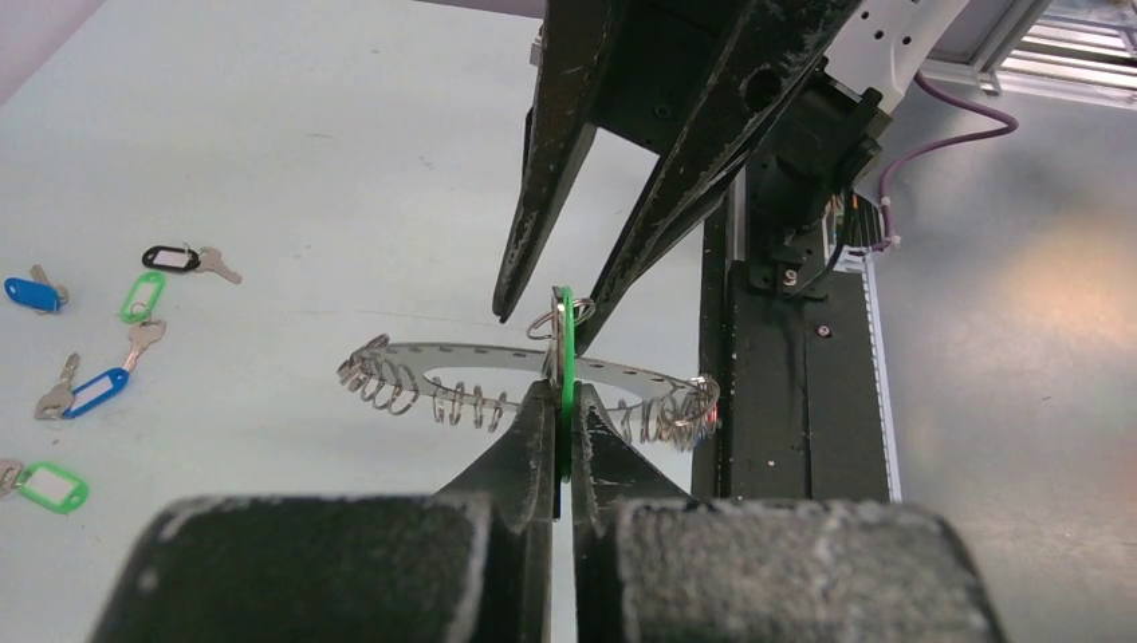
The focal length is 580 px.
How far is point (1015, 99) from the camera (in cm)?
67.0
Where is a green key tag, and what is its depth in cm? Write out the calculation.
Position in the image: (144, 295)
Edges: (130, 323), (155, 273)
Apparent size = √((155 − 130)² + (323 − 273)²) = 56 px
Physical size ≈ 4.7 cm
Distance from the camera = focal length × physical size ÷ apparent size = 580 × 4.7 ÷ 56 = 48.7 cm
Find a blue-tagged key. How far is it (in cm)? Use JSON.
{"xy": [105, 387], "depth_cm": 42.5}
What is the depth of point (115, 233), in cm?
49.8
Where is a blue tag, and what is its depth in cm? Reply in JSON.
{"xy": [30, 294], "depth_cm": 44.7}
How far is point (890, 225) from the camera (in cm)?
54.7
